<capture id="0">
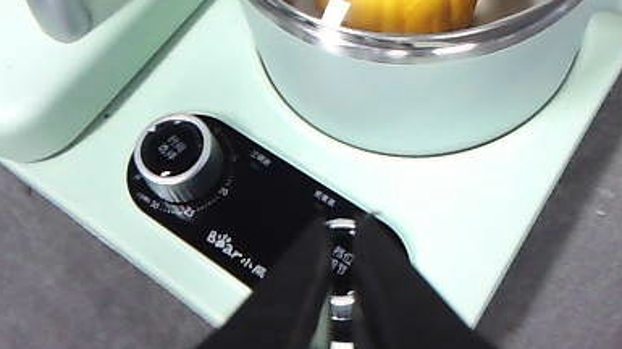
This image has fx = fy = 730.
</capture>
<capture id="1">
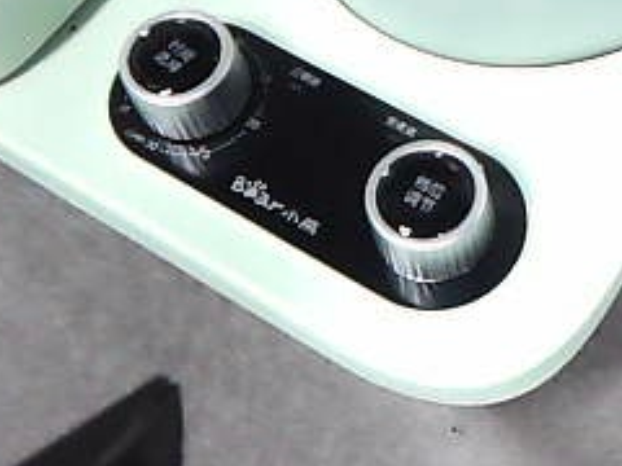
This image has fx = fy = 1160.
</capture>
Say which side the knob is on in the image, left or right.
right
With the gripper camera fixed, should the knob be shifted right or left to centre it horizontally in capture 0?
right
